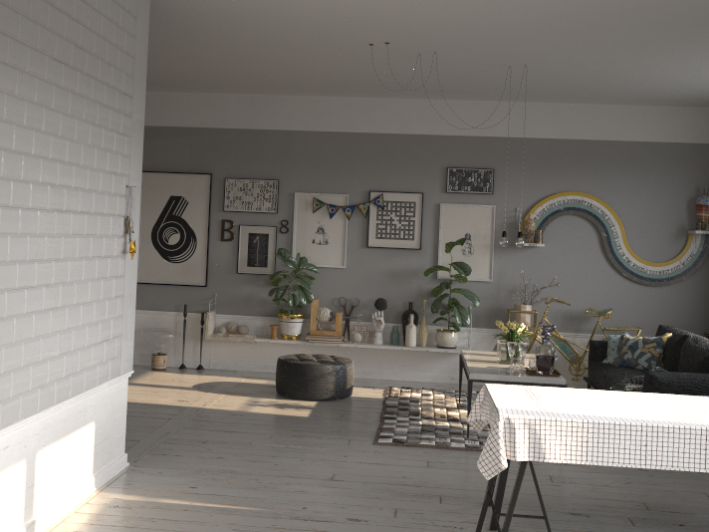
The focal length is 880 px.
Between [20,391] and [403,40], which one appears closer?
[20,391]

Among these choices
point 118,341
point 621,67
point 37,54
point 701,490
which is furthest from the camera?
point 621,67

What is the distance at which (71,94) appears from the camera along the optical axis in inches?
170

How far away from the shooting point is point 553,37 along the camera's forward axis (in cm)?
633

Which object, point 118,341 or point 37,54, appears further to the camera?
point 118,341

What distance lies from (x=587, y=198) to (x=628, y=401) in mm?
5361

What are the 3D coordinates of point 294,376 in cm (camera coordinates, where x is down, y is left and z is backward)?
(99, 55, -801)

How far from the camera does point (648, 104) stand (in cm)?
909

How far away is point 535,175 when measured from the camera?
9.29 metres

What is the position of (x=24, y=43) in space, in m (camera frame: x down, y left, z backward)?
(-0.98, 1.45, -3.80)

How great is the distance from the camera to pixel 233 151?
952cm

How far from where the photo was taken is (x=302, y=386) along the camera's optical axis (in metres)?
7.98

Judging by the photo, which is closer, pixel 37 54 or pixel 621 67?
pixel 37 54

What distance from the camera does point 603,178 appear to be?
924cm

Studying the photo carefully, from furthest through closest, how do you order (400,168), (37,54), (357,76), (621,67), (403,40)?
1. (400,168)
2. (357,76)
3. (621,67)
4. (403,40)
5. (37,54)

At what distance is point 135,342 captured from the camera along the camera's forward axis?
9.66 meters

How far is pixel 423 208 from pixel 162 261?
9.50ft

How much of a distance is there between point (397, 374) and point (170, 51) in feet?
13.6

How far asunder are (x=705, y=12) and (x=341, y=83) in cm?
385

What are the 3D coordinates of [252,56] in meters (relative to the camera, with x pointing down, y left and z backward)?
(-1.79, 0.87, -7.42)

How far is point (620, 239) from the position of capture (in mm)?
9208

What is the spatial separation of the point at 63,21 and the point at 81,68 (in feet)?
1.01

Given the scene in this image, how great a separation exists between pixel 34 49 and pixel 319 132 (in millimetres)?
5667
